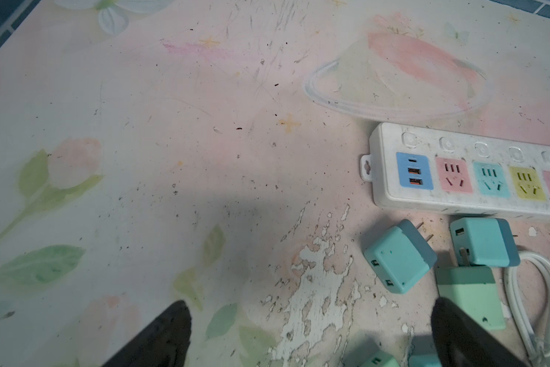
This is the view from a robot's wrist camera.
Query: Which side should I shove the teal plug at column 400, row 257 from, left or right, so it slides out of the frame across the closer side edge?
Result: Left
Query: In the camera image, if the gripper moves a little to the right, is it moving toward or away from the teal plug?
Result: Toward
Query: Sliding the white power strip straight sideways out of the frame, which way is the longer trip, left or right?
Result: Left
